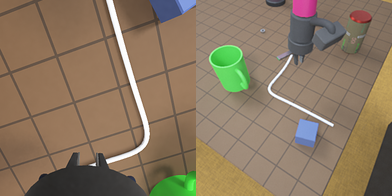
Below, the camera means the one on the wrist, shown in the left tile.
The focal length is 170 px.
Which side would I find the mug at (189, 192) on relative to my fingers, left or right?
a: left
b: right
b
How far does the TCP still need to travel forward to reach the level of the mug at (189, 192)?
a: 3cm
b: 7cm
b
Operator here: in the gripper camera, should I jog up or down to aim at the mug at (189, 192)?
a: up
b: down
b
